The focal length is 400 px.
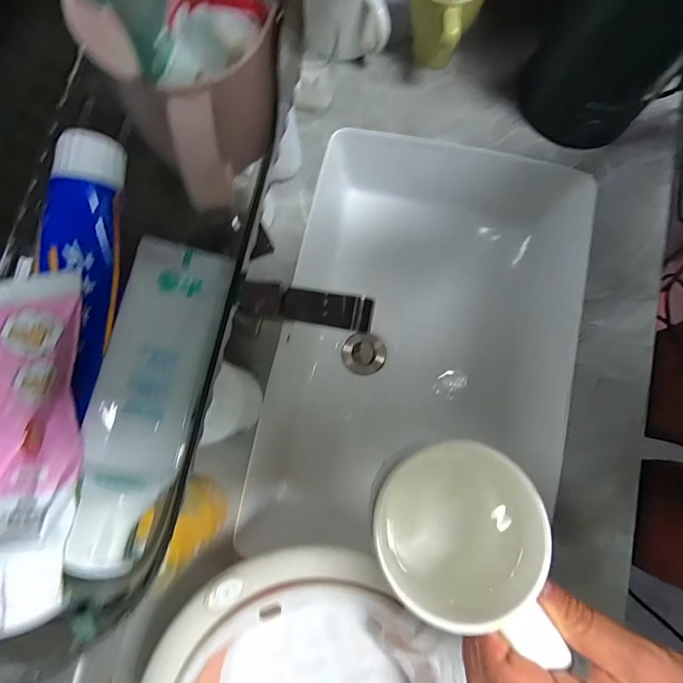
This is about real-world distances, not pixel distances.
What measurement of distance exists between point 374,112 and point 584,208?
285 millimetres

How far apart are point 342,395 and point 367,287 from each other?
0.503ft

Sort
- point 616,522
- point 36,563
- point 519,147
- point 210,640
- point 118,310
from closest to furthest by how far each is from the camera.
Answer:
point 36,563 → point 118,310 → point 210,640 → point 616,522 → point 519,147

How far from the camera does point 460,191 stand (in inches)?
20.28

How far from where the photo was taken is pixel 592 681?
184 millimetres

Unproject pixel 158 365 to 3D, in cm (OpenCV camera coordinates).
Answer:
(-8.0, 1.1, 17.5)

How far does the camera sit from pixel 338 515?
512mm

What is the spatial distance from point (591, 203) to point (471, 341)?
0.22m

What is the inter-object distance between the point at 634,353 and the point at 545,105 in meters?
0.33

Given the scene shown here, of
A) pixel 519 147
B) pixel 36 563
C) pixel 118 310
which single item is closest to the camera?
pixel 36 563

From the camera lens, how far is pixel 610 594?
15.00 inches

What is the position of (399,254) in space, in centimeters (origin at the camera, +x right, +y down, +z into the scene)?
(7.9, -12.0, 55.5)

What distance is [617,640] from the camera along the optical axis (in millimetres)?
190

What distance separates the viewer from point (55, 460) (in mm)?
152

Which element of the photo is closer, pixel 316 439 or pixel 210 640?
pixel 210 640

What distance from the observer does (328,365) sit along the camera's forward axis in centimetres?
54.9

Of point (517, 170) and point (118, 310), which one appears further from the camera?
point (517, 170)

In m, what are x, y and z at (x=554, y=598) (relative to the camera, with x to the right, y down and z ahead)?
(0.109, 0.131, 0.206)

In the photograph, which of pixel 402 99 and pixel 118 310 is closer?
pixel 118 310

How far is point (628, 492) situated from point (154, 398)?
0.47 m

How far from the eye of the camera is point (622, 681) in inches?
7.17

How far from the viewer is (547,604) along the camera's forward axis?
20.4 centimetres

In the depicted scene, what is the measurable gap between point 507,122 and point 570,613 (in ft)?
1.65
